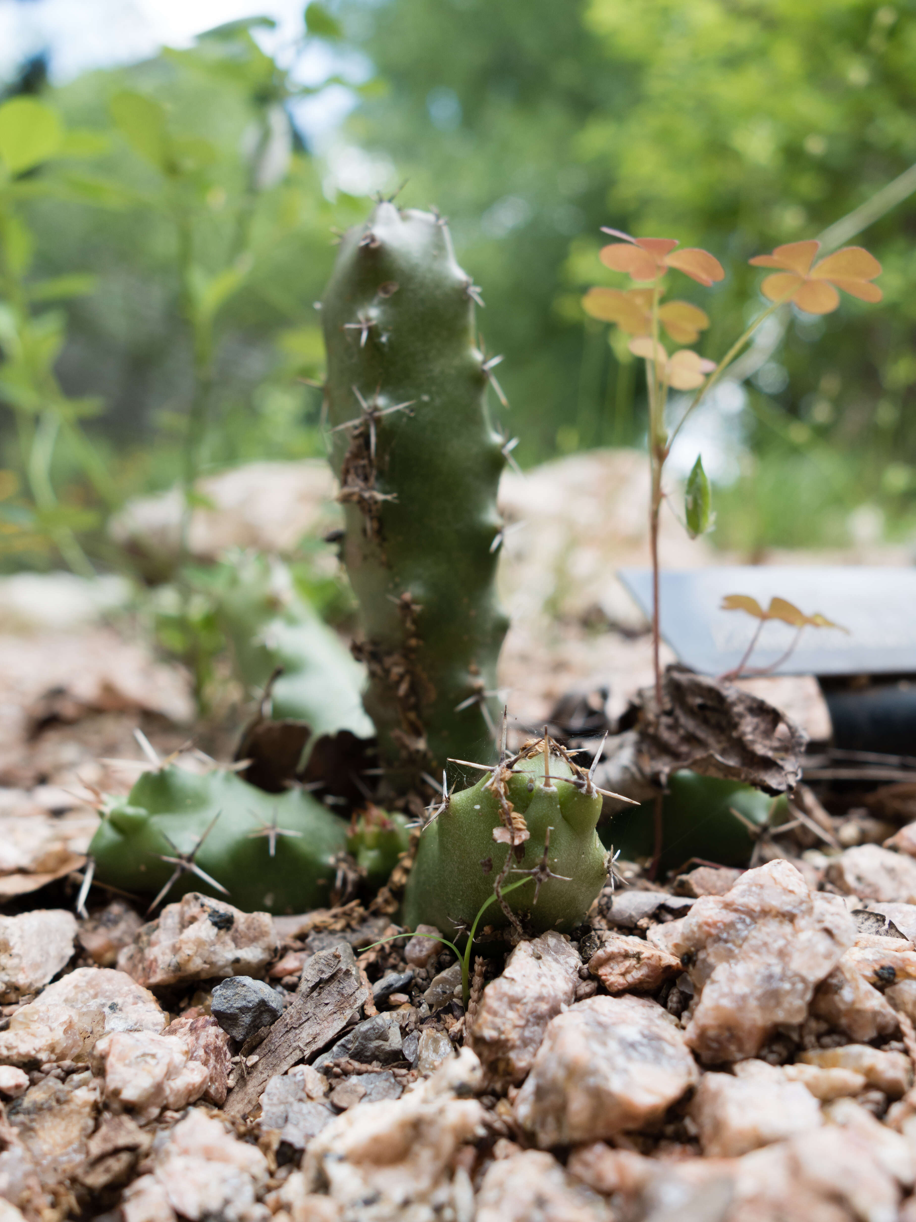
Q1. How long is the oxalis plant at (700, 370), as best you can tell?
A1. close to 9.3 centimetres

Q2. Give an estimate of the overall length of the orange clover-shaped leaf at (818, 275).
A2. 1.9 centimetres end to end.

Q3. Verify: width of the oxalis plant at (700, 370) > 6 centimetres?
A3. No.

Q4. What does the pink-tinged rock at (756, 958) measure across?
A4. Roughly 2.4 centimetres.

